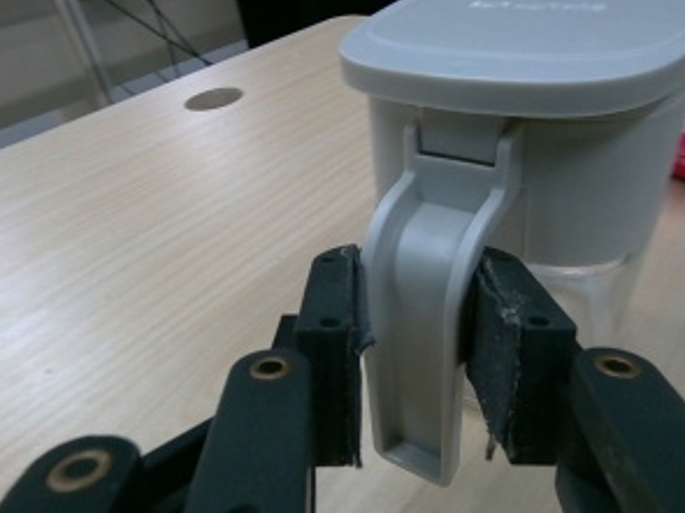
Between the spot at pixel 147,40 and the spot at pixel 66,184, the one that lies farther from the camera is the spot at pixel 147,40.
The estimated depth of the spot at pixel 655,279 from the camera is 196 mm.
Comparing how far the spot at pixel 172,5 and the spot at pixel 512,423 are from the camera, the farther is the spot at pixel 172,5.
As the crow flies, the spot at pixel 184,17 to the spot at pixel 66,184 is 1526 mm.
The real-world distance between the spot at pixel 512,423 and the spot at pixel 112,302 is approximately 206 mm.
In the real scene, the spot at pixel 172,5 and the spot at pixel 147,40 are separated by 137 mm, point to point.
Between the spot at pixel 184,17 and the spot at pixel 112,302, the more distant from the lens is the spot at pixel 184,17.
